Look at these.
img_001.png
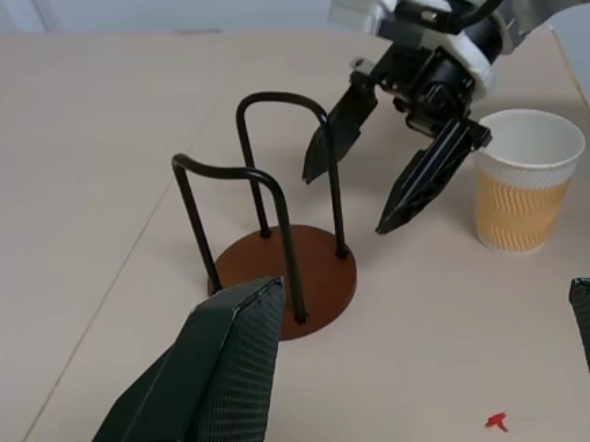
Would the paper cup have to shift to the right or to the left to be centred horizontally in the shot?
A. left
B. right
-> A. left
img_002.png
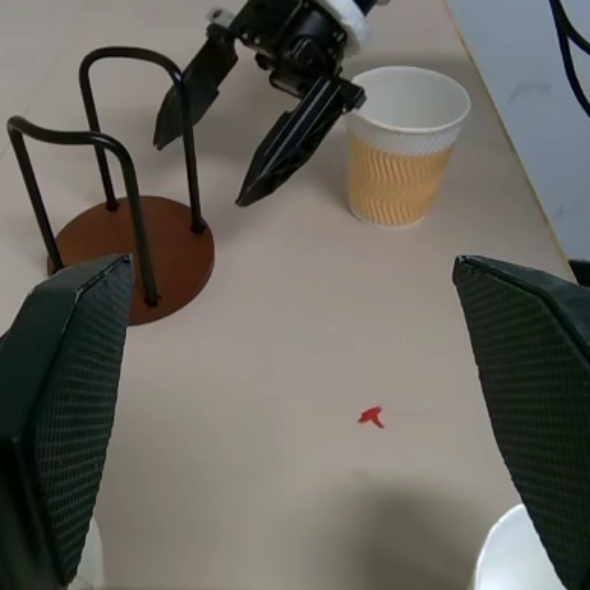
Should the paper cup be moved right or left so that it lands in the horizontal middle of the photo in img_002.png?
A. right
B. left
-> B. left
